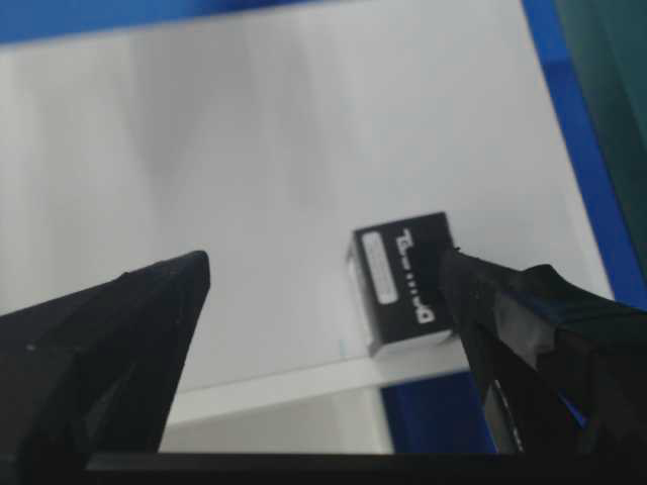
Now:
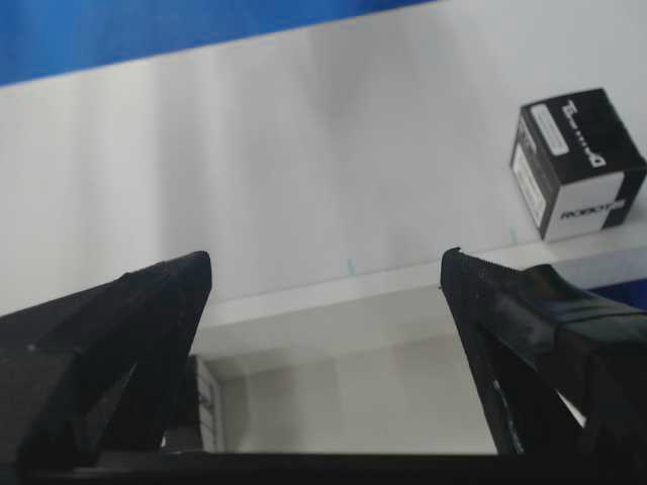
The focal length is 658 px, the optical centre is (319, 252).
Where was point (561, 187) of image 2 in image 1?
[382, 345]
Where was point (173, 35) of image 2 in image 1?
out of view
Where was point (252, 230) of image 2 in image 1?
hidden
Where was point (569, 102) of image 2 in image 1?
[405, 232]
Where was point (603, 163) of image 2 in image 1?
[430, 318]
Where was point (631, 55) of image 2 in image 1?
[494, 112]
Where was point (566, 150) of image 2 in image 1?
[394, 297]
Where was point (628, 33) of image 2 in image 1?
[495, 81]
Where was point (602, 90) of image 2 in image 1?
[443, 215]
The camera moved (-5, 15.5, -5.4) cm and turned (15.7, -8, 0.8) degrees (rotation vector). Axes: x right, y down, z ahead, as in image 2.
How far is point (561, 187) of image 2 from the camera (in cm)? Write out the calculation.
Same point in image 1: (382, 345)
Lens distortion: small
With the camera's turn undone = (382, 345) rotated by (-15.7, 8, -0.8) degrees = (489, 545)
Shift in y = 545 - 187 = 358 px
Pixels from centre = 545 - 252 = 293 px
Depth = (focal length * move down - pixels from centre * move ahead) / shift = (658 * 15.5 - 293 * (-5.4)) / 358 = (10199 - (-1582.2)) / 358 = 11781.2 / 358 = 32.9 cm
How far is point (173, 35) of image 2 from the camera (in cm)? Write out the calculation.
Same point in image 1: out of view, so can't triangulate
Estimated depth: about 62.3 cm
